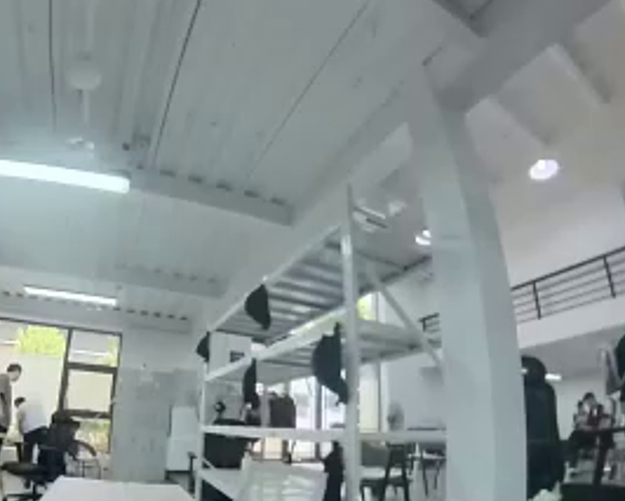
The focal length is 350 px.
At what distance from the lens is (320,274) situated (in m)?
1.921

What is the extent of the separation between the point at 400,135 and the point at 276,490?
1953 mm

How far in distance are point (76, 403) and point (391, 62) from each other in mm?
5156

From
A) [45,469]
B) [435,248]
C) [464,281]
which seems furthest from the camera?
[45,469]

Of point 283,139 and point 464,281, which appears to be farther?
point 283,139

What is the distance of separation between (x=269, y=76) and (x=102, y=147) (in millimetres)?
1277

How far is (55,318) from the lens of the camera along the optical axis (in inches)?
167.08

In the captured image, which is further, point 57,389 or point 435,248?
point 57,389

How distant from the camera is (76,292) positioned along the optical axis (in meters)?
3.762

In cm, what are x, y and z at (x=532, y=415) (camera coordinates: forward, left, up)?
(168.5, -123.2, -81.2)

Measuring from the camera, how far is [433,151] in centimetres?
176.2

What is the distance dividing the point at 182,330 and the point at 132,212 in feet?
8.458

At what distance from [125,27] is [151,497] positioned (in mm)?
2422

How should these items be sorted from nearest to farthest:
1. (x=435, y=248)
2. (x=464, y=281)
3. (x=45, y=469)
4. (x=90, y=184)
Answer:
(x=464, y=281) → (x=435, y=248) → (x=90, y=184) → (x=45, y=469)

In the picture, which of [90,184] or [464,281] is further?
[90,184]

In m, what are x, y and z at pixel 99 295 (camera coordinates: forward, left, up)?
(3.929, 2.664, -0.468)

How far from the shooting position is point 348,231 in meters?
1.413

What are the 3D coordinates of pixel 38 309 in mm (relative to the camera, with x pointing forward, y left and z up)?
(4166, 3972, -679)

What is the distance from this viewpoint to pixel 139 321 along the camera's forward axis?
481.6 centimetres

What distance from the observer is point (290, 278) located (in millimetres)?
1959

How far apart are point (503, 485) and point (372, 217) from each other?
3.785 feet

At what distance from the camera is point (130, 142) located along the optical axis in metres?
2.309

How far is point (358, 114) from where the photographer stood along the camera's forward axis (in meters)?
2.324
